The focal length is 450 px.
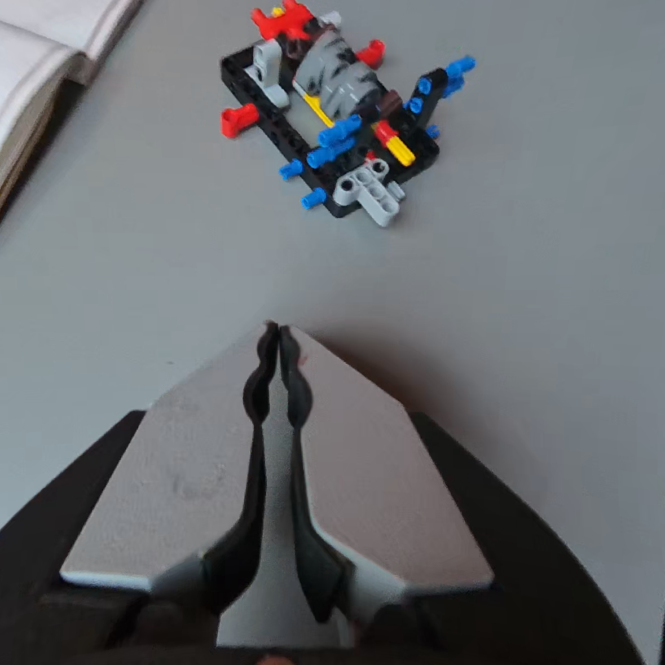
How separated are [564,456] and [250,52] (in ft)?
0.683

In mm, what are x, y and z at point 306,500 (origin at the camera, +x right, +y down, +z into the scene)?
(-5, 28, 74)

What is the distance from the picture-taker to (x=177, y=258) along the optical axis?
6.80 inches

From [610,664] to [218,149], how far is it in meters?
0.202

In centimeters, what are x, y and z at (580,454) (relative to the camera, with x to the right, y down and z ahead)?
(8.7, 4.5, 17.2)

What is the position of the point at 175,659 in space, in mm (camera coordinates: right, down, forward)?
(-18, 38, 47)

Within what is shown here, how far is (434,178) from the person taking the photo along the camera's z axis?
0.211m

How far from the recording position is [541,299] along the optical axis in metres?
0.196

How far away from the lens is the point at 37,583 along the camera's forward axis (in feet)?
0.185

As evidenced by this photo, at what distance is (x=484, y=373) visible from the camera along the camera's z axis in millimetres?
178

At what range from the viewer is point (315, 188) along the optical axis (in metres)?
0.194

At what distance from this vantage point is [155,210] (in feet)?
0.588

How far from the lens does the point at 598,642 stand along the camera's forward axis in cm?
5.9

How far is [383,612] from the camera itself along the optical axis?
0.192 feet
